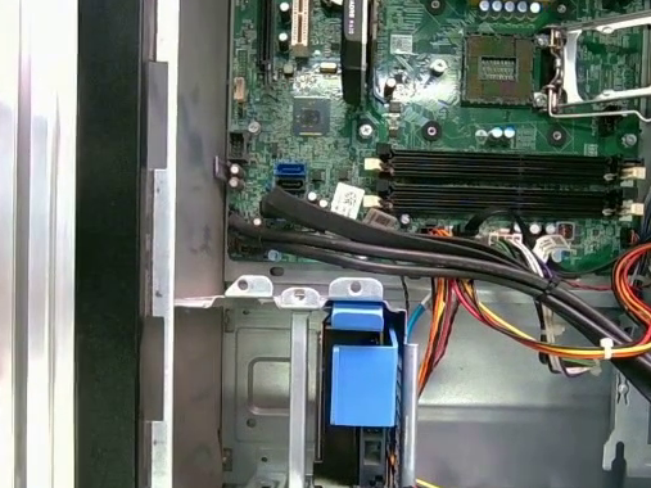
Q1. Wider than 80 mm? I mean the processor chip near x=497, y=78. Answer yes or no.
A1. No

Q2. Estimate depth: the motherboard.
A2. About 300 mm from the camera.

